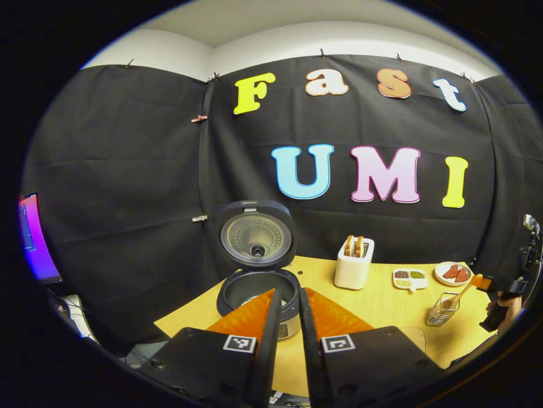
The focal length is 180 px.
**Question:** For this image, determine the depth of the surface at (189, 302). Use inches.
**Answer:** The z-distance from the camera to the surface at (189, 302) is 21.9 inches.

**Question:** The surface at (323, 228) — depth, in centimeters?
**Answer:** Along the camera's viewing axis, the surface at (323, 228) is 91.9 centimeters out.

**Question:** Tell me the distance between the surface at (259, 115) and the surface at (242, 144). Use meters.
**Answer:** In the real scene, the surface at (259, 115) and the surface at (242, 144) are separated by 0.224 meters, point to point.

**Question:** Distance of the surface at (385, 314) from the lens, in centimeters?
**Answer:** The camera is separated from the surface at (385, 314) by 39.7 centimeters.

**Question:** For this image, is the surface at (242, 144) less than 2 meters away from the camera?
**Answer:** Yes

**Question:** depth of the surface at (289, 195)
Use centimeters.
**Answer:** Measured from the camera, the surface at (289, 195) is 96.8 centimeters away.

